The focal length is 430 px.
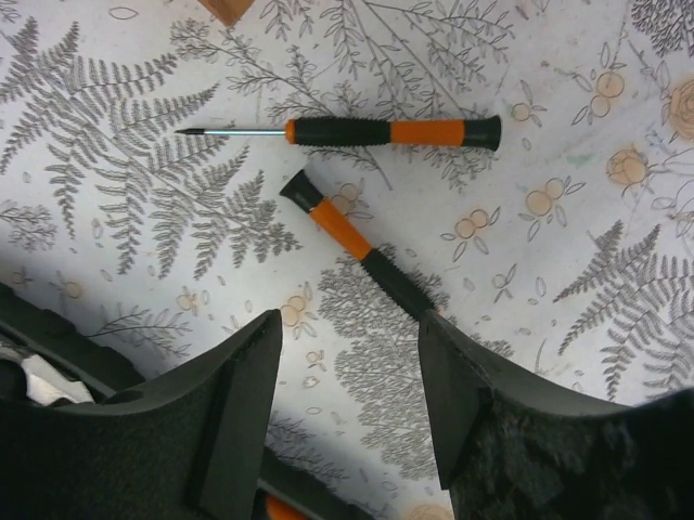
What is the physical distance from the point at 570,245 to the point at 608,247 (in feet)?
0.062

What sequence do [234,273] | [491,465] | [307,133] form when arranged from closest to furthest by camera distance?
[491,465] → [307,133] → [234,273]

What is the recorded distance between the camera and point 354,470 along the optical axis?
0.744ft

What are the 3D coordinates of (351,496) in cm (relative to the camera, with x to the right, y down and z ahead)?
(0.1, 12.6, 23.0)

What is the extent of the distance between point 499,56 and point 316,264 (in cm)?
12.7

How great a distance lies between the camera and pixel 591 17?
7.39 inches

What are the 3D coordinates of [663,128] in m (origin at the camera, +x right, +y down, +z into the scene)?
(0.146, -0.064, 0.196)

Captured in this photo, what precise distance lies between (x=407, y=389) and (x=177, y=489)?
165 millimetres

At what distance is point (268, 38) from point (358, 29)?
0.041 m

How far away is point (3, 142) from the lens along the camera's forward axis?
7.76 inches

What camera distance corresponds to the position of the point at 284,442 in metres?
0.224

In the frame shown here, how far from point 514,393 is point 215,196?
16.7 cm

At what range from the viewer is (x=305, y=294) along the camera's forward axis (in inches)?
8.26

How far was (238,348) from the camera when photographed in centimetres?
10.4

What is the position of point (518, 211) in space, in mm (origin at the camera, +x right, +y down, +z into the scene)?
(80, -25, 203)

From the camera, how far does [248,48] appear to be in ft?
0.623

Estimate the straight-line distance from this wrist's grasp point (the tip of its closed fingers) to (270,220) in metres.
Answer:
0.077

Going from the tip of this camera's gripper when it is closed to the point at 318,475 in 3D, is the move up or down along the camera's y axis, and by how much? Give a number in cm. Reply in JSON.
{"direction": "down", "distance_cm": 9.5}

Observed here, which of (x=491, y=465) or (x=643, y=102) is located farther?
(x=643, y=102)

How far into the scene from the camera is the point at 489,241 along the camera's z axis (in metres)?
0.205

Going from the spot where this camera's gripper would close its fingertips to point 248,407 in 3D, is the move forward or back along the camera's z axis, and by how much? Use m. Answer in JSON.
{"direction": "back", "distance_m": 0.044}

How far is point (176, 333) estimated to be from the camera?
0.213 metres

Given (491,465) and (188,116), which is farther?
(188,116)

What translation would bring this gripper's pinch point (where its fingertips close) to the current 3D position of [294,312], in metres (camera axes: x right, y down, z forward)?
(-0.027, 0.005, 0.062)

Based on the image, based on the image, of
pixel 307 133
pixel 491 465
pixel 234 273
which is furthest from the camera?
pixel 234 273

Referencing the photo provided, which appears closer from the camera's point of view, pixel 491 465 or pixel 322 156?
pixel 491 465

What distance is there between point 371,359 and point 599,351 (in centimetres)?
11.7
